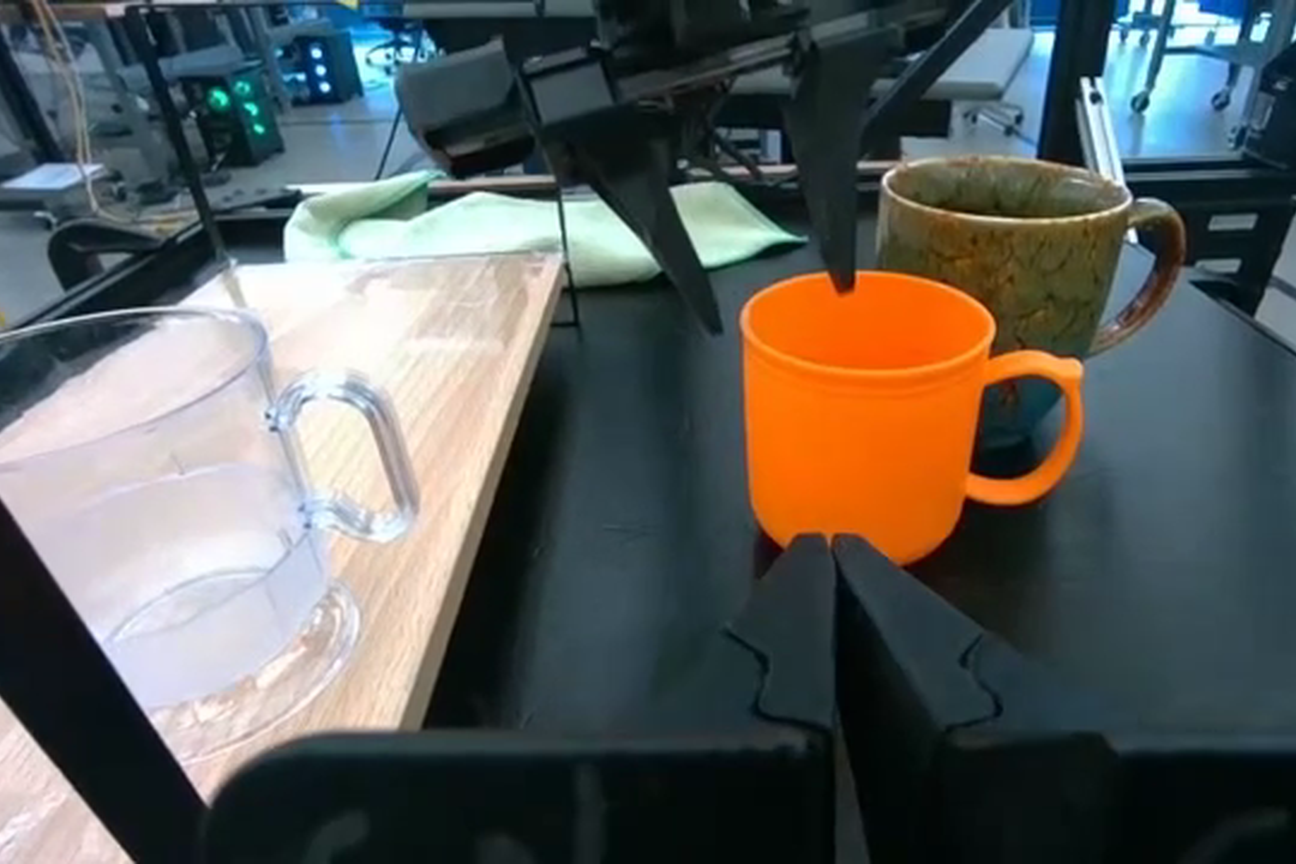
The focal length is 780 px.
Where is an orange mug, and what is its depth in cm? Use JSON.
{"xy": [894, 471], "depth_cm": 25.2}
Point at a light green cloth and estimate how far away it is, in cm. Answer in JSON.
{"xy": [373, 219], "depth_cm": 58.8}
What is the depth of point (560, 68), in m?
0.237
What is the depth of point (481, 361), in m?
0.358
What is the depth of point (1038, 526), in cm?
30.7
